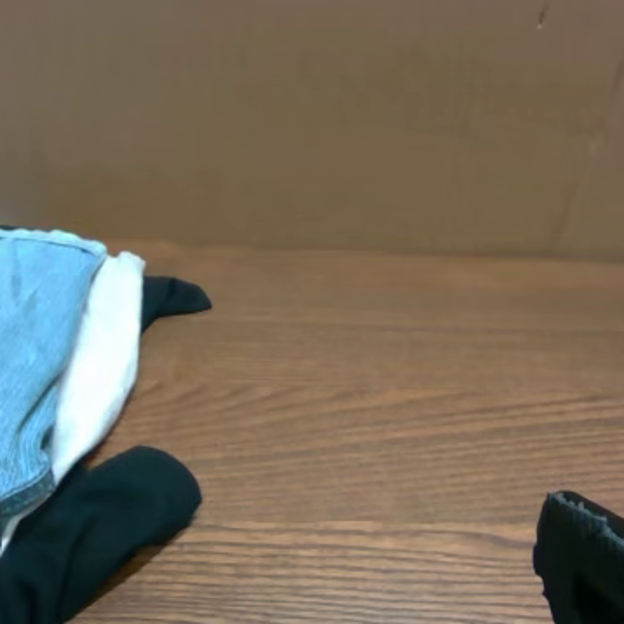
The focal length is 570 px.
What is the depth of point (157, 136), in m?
0.556
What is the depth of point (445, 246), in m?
0.642
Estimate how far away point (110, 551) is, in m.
0.258
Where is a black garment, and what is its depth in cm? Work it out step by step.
Location: (117, 509)
Endpoints: (47, 501), (108, 577)
Size in pixels = sqrt((108 - 47)**2 + (577 - 501)**2) = 97 px
Actual size ~ 4.7 cm
Distance from the camera = focal length * actual size / size in pixels = 570 * 4.7 / 97 = 27.6 cm
